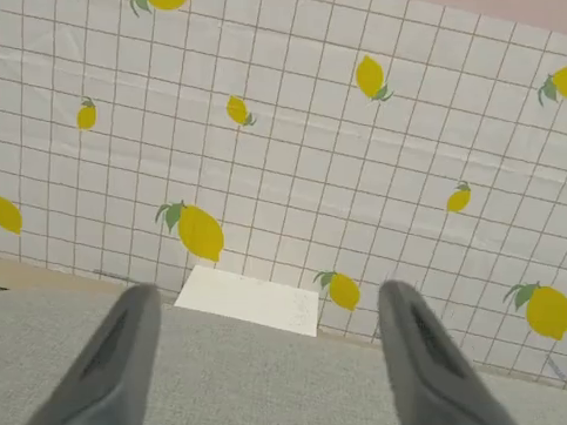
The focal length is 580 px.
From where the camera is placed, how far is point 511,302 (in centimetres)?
95.0

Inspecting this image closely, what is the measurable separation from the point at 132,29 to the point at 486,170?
0.556 meters

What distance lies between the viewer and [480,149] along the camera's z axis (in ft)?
2.858

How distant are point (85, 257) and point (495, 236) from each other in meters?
0.673

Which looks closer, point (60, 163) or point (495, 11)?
point (495, 11)

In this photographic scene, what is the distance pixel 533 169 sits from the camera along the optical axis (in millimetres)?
875

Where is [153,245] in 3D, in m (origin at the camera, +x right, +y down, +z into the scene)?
(-0.220, 0.055, 0.959)

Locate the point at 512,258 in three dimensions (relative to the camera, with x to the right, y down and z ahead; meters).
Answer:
(0.355, 0.073, 0.924)

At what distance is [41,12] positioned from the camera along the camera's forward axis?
2.754 ft

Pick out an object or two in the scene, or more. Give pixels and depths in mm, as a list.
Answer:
- lemon-print panel (258,119): 876 mm

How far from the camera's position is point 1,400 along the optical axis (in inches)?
12.89

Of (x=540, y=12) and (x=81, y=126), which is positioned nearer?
(x=540, y=12)

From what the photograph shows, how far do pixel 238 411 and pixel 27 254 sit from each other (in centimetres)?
76.4

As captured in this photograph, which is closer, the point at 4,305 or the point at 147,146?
the point at 4,305

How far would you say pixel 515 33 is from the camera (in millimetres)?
818

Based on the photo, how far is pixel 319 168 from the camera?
897 mm

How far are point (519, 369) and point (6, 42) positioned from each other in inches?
38.35

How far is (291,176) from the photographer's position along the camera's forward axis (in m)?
0.903
